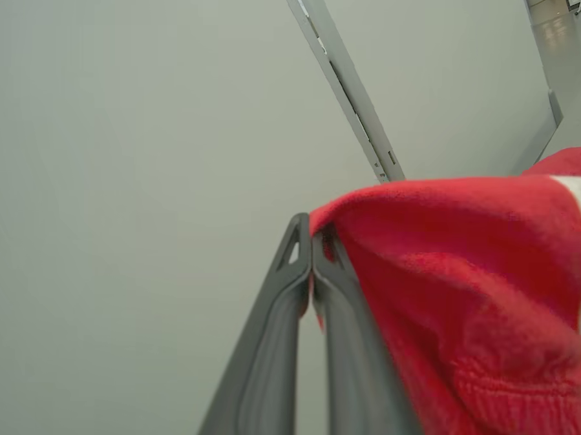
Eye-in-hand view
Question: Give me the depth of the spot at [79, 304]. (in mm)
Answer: That's 401 millimetres.

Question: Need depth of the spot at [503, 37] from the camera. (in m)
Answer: 0.957 metres or so.

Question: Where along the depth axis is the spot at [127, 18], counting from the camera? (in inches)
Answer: I'd say 16.4 inches.

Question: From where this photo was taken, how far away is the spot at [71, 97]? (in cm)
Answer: That's 38.8 centimetres.

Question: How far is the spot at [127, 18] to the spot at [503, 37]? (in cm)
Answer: Approximately 110.1 centimetres.

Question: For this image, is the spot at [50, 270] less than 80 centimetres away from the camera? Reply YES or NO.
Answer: YES

